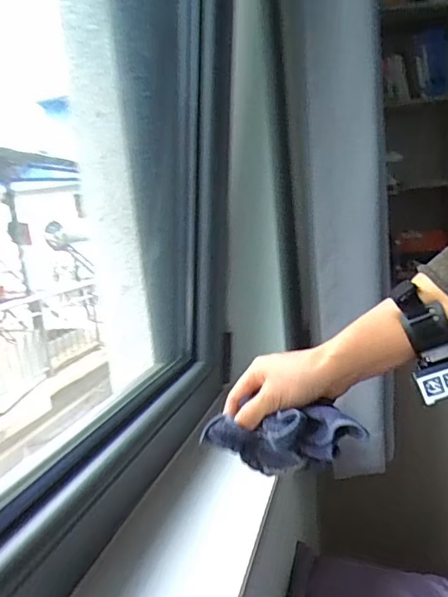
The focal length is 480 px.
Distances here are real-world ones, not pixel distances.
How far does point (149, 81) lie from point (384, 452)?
0.752 metres

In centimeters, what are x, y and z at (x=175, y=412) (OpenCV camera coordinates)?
(-7.0, 16.5, 69.6)

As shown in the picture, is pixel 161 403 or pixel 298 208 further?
pixel 298 208

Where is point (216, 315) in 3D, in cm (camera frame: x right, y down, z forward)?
(-1.2, 3.0, 81.9)

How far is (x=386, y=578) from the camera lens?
0.753m

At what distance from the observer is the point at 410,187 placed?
208.8 centimetres

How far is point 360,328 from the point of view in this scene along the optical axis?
0.418 m

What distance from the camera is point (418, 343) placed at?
1.333 ft

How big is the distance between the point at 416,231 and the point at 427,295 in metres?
1.981

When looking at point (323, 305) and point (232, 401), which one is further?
point (323, 305)

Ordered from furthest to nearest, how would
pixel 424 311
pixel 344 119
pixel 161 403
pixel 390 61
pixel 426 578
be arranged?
pixel 390 61
pixel 344 119
pixel 426 578
pixel 161 403
pixel 424 311

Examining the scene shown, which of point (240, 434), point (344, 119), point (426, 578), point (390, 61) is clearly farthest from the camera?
point (390, 61)

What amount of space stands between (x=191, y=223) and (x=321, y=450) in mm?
466

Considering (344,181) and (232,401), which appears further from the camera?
(344,181)

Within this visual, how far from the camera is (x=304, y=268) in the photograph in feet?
3.055

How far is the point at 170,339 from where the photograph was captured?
766mm

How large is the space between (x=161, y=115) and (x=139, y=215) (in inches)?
5.79

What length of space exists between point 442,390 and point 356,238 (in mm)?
510

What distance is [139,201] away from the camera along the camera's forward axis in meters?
0.748

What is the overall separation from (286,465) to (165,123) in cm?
50.2

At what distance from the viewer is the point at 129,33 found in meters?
0.674

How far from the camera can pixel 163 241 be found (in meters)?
0.772

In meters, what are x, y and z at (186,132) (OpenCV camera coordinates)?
(-0.055, -0.242, 0.725)
